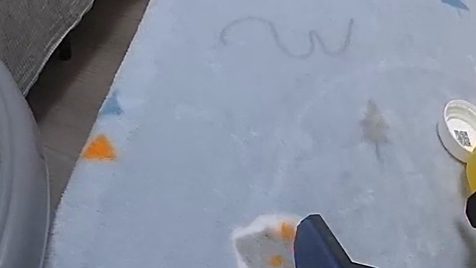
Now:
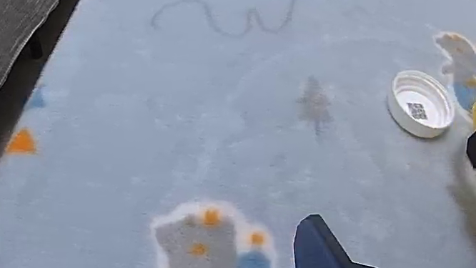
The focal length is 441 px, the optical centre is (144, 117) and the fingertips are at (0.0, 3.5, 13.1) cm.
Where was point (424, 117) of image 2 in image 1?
[469, 145]
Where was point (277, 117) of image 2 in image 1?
[342, 138]
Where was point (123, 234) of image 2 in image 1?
[205, 243]
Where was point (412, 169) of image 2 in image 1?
[459, 192]
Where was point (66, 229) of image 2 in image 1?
[150, 236]
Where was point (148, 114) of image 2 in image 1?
[223, 128]
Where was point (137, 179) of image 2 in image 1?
[217, 190]
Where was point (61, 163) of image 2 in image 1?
[142, 171]
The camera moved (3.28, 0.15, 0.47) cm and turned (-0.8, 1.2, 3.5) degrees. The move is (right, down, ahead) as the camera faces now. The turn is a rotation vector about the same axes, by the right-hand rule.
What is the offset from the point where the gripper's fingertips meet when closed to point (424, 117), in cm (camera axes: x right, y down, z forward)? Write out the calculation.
Match in image 1: (469, 145)
Lens distortion: too large to triangulate
Estimated depth ≈ 20.5 cm
Right of the camera ≈ 15.3 cm
Down from the camera ≈ 0.0 cm
From the fingertips = (right, down, depth) - fingertips = (15.3, 0.0, 20.5) - (0.0, 3.5, 13.1) = (15.3, -3.5, 7.4) cm
If I closed now, would that point be between the fingertips? no
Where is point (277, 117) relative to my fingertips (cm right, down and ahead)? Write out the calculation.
Match in image 1: (342, 138)
Lens distortion: too large to triangulate
Estimated depth ≈ 20.8 cm
Right of the camera ≈ 6.5 cm
Down from the camera ≈ 0.0 cm
From the fingertips = (right, down, depth) - fingertips = (6.5, 0.0, 20.8) - (0.0, 3.5, 13.1) = (6.5, -3.5, 7.7) cm
If I closed now, would that point be between the fingertips? no
